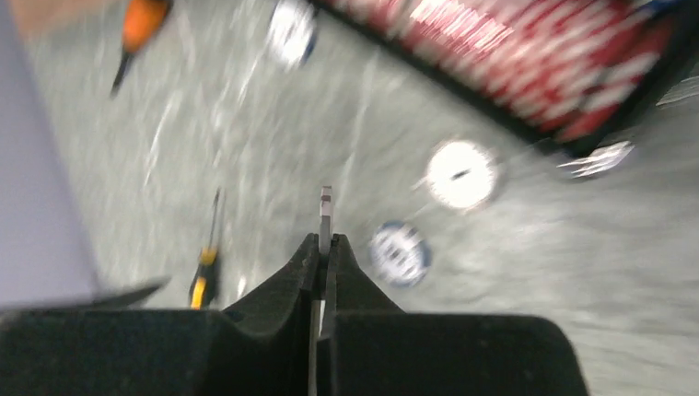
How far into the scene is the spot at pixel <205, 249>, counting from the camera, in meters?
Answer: I'd estimate 0.409 meters.
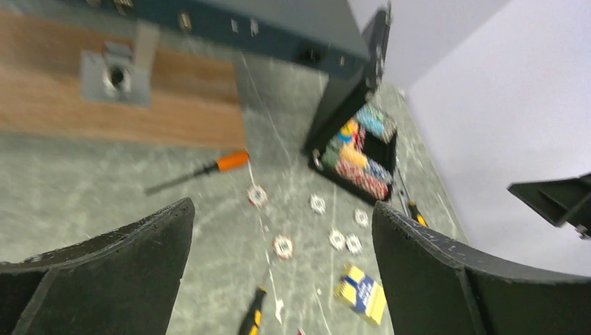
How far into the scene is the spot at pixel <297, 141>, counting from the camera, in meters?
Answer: I'd estimate 0.671 meters.
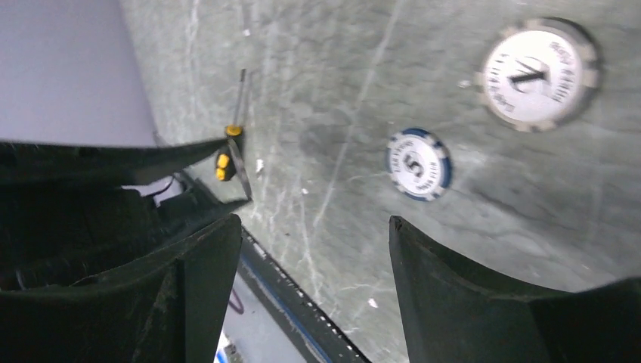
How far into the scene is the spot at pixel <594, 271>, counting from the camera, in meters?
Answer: I'd estimate 0.125 meters.
